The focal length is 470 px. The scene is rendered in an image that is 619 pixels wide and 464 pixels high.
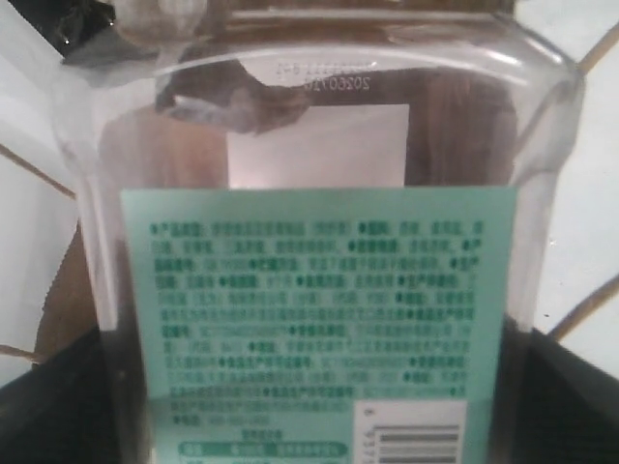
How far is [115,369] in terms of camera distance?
0.285 feet

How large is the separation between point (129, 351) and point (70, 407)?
14 millimetres

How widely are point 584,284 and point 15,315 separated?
640mm

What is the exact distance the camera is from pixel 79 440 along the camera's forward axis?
8.3 cm

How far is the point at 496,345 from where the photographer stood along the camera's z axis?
0.076 m

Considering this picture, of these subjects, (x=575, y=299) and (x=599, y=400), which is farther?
(x=575, y=299)

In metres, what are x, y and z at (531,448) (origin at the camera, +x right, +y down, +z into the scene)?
(0.042, 0.045, 0.091)

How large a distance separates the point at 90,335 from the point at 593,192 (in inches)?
17.16

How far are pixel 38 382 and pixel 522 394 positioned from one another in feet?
0.288

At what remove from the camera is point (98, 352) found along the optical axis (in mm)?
92

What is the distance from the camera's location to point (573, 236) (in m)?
0.409

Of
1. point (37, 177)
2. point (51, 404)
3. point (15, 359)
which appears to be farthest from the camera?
point (37, 177)

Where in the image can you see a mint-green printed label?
[319,309]

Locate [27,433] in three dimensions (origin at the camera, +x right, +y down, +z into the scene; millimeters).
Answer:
(-39, 31, 68)

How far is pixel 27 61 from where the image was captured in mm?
725

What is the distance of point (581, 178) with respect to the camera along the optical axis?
428mm

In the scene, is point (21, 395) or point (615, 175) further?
point (615, 175)

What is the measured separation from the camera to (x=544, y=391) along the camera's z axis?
0.086 m
